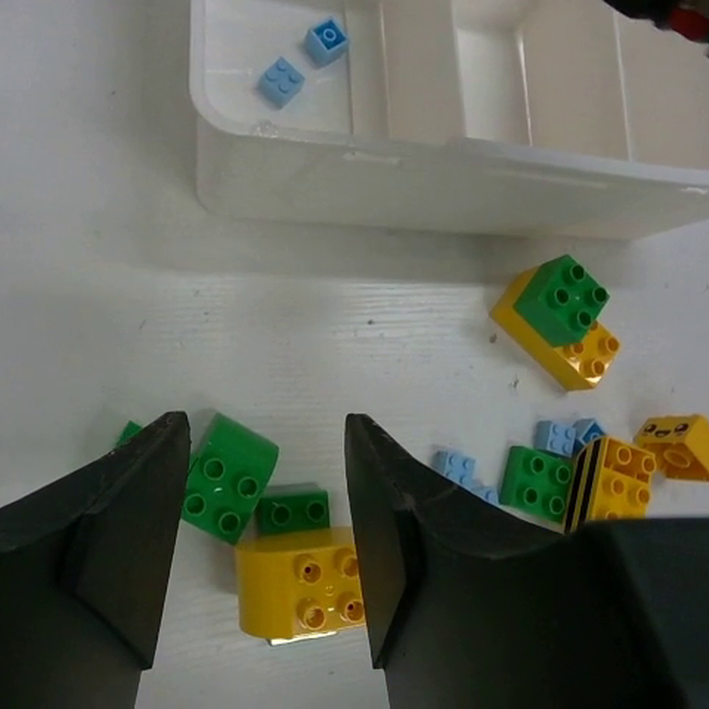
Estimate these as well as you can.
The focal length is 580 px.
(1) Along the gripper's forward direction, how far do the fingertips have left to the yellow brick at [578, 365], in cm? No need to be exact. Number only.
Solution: 10
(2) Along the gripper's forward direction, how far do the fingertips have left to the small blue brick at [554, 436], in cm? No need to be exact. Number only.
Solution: 8
